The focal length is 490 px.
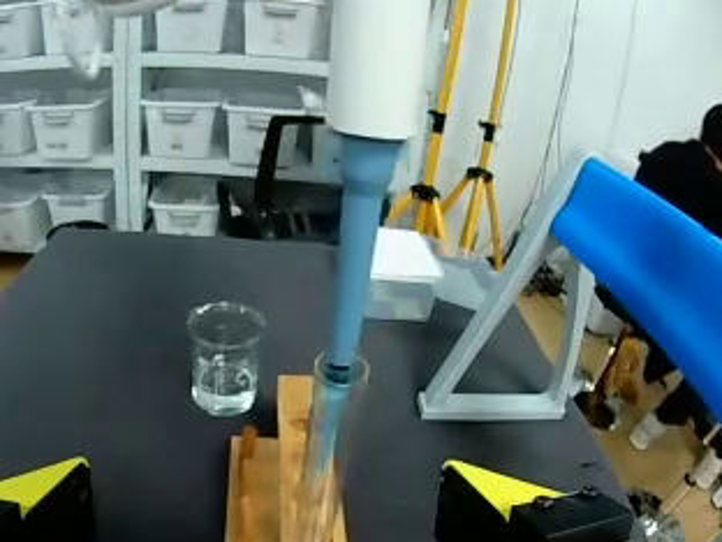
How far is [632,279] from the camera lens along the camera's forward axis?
10.68 inches

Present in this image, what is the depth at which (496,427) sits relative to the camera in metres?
0.454

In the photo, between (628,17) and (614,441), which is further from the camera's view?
(628,17)

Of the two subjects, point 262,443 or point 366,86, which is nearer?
point 366,86

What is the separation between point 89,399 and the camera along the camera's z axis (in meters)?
0.381

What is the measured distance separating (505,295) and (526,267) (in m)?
0.030

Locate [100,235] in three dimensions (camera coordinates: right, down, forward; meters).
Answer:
(-0.394, -0.059, 0.670)

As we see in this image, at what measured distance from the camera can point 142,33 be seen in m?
1.546

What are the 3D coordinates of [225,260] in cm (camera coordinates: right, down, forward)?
(-18.6, -1.5, 65.8)

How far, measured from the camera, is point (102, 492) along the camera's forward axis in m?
0.303

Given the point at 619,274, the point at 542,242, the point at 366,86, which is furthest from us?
the point at 542,242

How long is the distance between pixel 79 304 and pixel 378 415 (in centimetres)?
36.4

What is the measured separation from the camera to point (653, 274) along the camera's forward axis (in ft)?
0.839

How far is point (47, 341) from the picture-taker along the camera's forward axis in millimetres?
435

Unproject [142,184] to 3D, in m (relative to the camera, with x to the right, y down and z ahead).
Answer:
(-0.873, -0.364, 1.820)

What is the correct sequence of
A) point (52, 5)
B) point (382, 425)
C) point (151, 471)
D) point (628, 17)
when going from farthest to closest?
point (628, 17), point (52, 5), point (382, 425), point (151, 471)

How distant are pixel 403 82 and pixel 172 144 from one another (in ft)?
5.995

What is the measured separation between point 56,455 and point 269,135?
1088 millimetres

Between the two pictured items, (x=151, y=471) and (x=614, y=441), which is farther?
(x=614, y=441)

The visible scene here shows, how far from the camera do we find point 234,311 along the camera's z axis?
41.5 centimetres

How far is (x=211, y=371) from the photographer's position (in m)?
0.380

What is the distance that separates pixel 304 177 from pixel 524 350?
1.041m

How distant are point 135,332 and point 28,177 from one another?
200.8 cm
